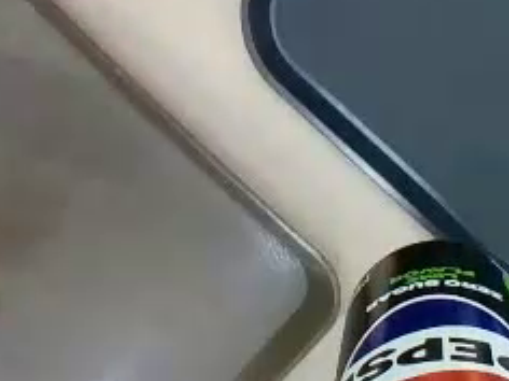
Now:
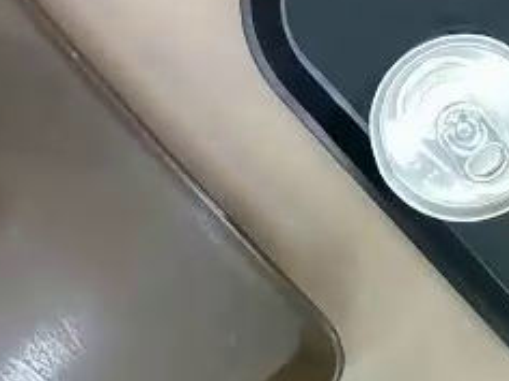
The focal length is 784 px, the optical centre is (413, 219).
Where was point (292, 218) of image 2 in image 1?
[293, 188]
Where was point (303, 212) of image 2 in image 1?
[301, 182]
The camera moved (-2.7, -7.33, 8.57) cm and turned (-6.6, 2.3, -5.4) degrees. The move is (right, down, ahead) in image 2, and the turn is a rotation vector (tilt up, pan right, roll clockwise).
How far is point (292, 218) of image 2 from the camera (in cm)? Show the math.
Match in image 1: (293, 188)
Lens distortion: small
Corrected for the turn = (293, 188) rotated by (6.6, -2.3, 5.4) degrees = (267, 83)
Disparity in y = 83 - 218 = -135 px
Pixels from centre = 83 - 219 = -136 px
Depth = (focal length * move down - pixels from centre * move ahead) / disparity = (784 * (-7.33) - (-136) * 8.57) / (-135) = (-5746.72 - (-1165.52)) / (-135) = -4581.2 / (-135) = 33.9 cm
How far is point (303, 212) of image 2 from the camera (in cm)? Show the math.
Match in image 1: (301, 182)
Lens distortion: small
Corrected for the turn = (301, 182) rotated by (6.6, -2.3, 5.4) degrees = (275, 78)
Disparity in y = 78 - 212 = -134 px
Pixels from centre = 78 - 219 = -141 px
Depth = (focal length * move down - pixels from centre * move ahead) / disparity = (784 * (-7.33) - (-141) * 8.57) / (-134) = (-5746.72 - (-1208.37)) / (-134) = -4538.35 / (-134) = 33.9 cm
